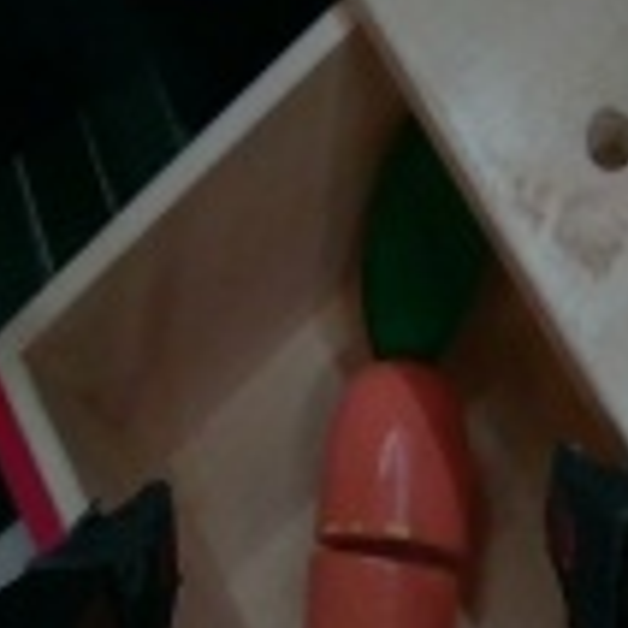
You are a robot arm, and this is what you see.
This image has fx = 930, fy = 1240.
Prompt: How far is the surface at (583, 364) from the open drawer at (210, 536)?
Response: 122 mm

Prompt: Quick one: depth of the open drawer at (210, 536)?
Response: 248 mm

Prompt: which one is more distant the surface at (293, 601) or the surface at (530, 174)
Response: The surface at (293, 601)

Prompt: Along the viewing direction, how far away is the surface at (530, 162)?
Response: 167 mm

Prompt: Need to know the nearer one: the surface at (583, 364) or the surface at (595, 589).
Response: The surface at (595, 589)

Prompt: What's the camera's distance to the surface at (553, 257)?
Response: 162 mm

